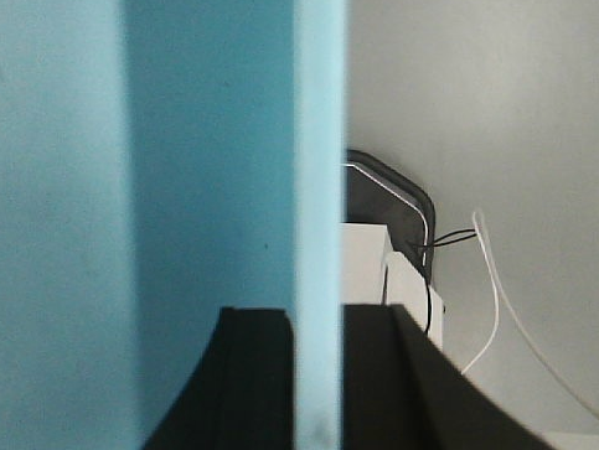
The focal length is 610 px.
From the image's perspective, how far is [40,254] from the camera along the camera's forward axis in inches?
7.74

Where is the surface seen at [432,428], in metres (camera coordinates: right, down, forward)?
(0.017, 0.026, 0.082)

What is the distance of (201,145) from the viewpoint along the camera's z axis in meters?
0.20

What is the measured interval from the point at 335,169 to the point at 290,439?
0.129ft

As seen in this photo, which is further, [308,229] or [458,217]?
[458,217]

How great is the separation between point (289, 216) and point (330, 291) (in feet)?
0.34

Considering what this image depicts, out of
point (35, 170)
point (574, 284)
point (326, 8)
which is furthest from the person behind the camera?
point (574, 284)

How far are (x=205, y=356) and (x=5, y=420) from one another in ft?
0.43

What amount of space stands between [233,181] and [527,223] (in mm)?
853

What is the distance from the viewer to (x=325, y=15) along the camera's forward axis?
0.09m

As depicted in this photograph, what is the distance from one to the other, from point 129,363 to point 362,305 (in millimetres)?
117

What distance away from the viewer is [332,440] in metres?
0.09

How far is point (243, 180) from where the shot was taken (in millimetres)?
202

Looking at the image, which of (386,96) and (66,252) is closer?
(66,252)

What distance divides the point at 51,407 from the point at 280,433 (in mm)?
142

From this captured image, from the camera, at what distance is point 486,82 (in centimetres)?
92.0

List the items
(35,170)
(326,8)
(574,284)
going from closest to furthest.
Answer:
(326,8), (35,170), (574,284)

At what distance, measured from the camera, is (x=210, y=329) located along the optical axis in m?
0.21

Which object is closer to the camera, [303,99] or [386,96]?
[303,99]

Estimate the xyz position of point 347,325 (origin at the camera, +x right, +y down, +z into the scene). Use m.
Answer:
(0.009, 0.018, 0.110)

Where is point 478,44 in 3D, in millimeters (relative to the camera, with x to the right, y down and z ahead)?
(273, -277, 921)

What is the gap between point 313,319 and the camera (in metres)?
0.09

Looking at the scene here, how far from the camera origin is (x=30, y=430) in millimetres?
201
